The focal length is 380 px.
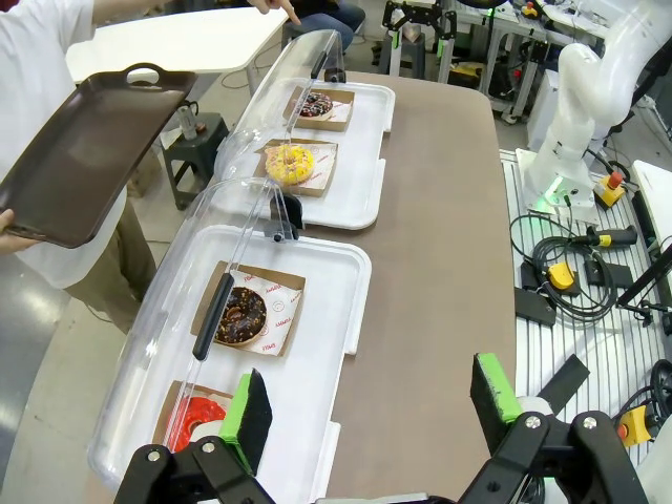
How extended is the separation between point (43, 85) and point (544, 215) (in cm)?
113.6

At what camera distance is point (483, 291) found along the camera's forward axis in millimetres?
594

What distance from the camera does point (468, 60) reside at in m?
2.357

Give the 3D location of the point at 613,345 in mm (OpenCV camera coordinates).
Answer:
(623, 199, 669)

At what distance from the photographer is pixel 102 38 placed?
1351mm

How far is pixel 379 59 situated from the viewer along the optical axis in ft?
9.028

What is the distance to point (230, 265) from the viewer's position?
402mm

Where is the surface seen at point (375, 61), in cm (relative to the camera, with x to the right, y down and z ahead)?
(33.7, -159.2, 281.7)

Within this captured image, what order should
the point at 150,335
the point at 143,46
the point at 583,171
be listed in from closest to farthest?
the point at 150,335 → the point at 583,171 → the point at 143,46

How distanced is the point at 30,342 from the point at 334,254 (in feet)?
5.799

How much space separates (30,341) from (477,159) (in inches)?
80.28

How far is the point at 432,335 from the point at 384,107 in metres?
0.551

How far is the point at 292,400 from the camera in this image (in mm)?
497

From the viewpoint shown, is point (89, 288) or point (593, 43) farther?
point (593, 43)

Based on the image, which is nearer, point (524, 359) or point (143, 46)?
point (524, 359)

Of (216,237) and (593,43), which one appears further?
(593,43)

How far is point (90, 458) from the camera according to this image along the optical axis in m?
0.310

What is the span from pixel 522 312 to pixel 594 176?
0.583 meters

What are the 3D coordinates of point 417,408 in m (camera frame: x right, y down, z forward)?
(0.116, 0.212, 0.492)

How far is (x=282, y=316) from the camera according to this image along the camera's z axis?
566 mm

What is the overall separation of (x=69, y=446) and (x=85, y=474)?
143 mm

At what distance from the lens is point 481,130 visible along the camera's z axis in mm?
829

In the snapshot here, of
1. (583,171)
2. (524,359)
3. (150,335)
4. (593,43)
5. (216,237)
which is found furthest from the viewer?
(593,43)
